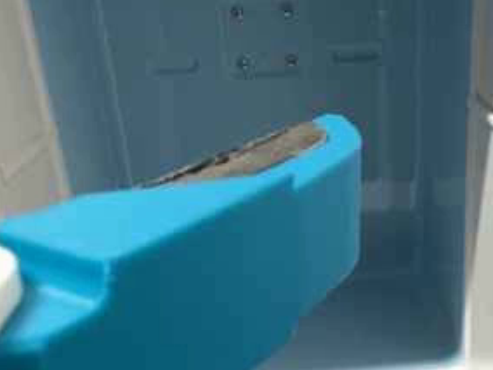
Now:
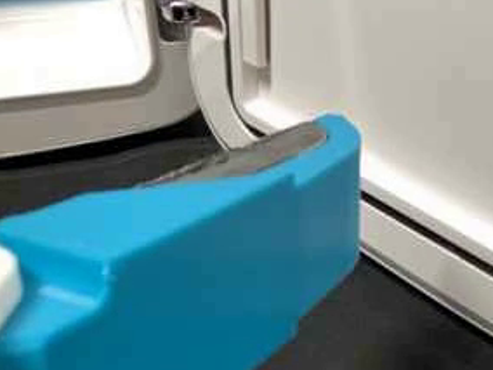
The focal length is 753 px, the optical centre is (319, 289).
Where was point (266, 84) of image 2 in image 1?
out of view
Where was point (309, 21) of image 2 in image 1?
out of view
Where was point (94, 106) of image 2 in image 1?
out of view
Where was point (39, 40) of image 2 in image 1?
out of view
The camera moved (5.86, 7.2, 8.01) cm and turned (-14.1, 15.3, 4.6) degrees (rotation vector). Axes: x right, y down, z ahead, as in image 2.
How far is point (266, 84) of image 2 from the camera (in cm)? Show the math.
Same point in image 1: out of view, so can't triangulate
Estimated depth ≈ 27.0 cm
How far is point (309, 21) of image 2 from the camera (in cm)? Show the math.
Same point in image 1: out of view, so can't triangulate
Estimated depth ≈ 24.0 cm
